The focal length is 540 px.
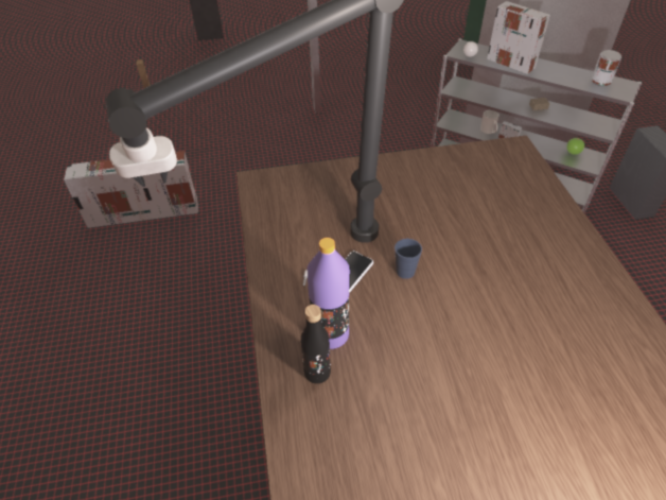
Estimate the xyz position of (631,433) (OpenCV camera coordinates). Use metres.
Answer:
(0.619, 0.381, 1.097)

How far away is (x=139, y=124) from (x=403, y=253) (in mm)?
728

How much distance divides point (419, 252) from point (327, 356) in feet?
1.283

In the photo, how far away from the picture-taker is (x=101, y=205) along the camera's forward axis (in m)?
2.464

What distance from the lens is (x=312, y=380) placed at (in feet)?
3.882

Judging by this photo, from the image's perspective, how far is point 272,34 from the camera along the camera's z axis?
3.192 ft

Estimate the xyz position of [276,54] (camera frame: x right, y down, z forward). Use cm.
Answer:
(-10.4, -35.8, 99.1)

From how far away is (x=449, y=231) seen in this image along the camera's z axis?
1.507 meters

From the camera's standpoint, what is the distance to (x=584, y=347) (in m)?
1.240

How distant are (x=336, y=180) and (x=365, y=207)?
0.290 meters

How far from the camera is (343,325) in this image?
1203 millimetres

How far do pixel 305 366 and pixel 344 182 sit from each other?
2.273 feet

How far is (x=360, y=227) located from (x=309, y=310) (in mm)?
475

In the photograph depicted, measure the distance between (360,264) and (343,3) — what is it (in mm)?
651

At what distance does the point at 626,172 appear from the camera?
253.2 cm

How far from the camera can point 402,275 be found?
4.542ft

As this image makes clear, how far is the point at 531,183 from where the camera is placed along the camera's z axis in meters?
1.645

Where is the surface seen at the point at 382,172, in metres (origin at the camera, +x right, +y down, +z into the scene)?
(0.156, -0.243, 1.692)
